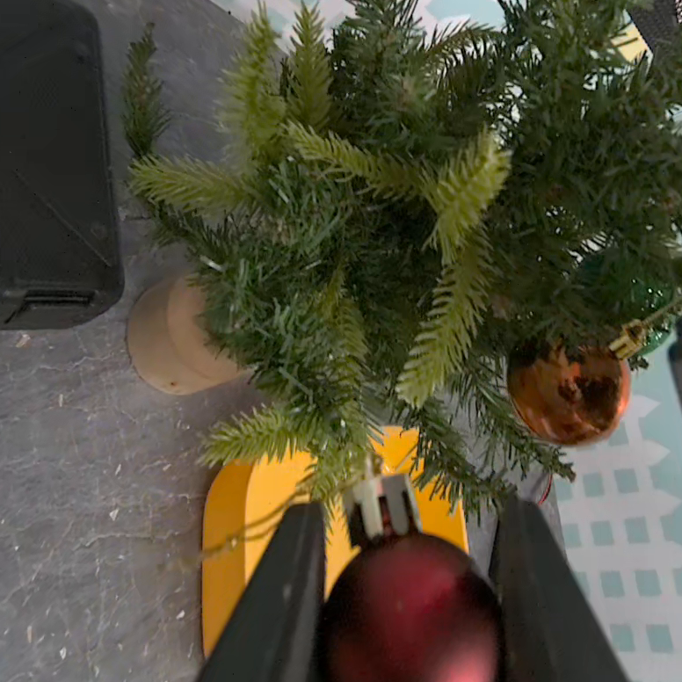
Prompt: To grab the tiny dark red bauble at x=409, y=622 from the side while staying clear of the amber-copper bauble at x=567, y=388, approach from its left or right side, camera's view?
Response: left

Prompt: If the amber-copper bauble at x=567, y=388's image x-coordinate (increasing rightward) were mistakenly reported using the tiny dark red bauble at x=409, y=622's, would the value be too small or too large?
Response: too small

